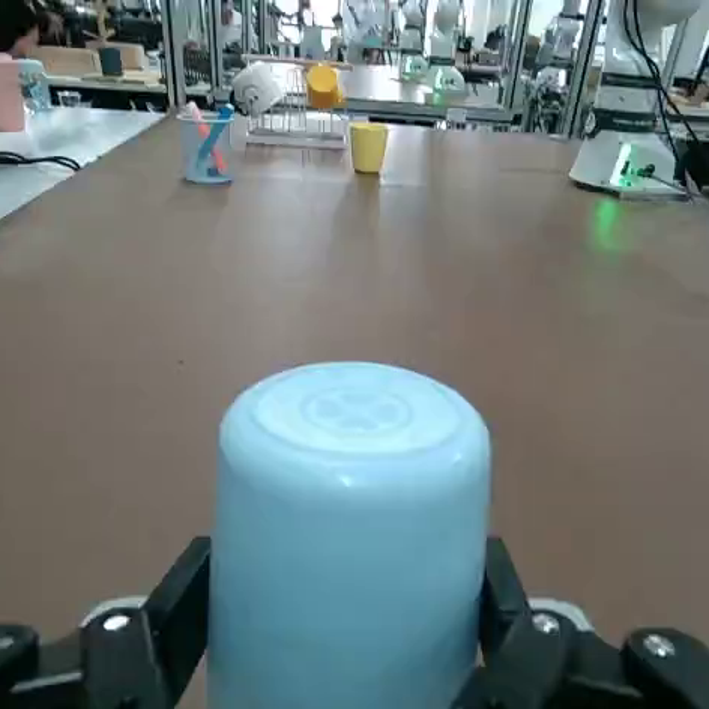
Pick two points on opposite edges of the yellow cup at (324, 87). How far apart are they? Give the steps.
Actual span ≈ 9.1 cm
Endpoints: (324, 65), (324, 108)
Apparent span = 108 - 65 = 43 px
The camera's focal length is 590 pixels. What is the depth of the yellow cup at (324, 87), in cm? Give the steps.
Depth = focal length × actual span / apparent span = 590 × 9.1 / 43 = 124.9 cm
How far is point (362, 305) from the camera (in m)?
0.592
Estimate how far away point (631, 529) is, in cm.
34.3
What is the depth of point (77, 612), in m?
0.268
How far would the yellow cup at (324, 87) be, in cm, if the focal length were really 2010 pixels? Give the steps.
Depth = focal length × actual span / apparent span = 2010 × 9.1 / 43 = 425.4 cm
